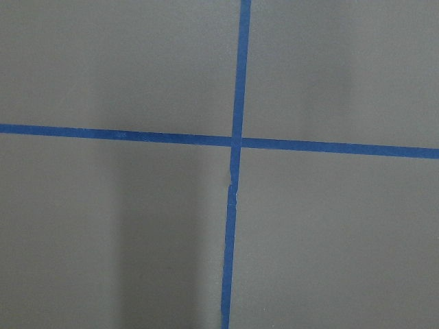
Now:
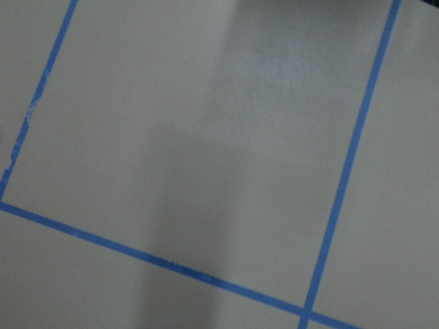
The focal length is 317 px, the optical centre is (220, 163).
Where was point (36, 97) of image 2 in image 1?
out of view
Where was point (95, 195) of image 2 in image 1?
out of view
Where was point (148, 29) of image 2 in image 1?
out of view
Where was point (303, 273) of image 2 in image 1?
[225, 104]
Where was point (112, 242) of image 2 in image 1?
[12, 127]
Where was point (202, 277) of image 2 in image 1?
[116, 138]
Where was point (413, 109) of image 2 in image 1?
out of view
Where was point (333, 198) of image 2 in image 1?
[240, 10]
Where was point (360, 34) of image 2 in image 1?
out of view
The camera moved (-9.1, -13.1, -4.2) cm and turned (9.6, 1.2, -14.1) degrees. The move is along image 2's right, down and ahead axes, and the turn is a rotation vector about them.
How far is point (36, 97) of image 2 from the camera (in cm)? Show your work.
Same point in image 1: out of view, so can't triangulate
Depth by eye: about 40.7 cm
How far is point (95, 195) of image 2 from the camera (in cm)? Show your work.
Same point in image 1: out of view, so can't triangulate
Depth by eye: about 38.9 cm
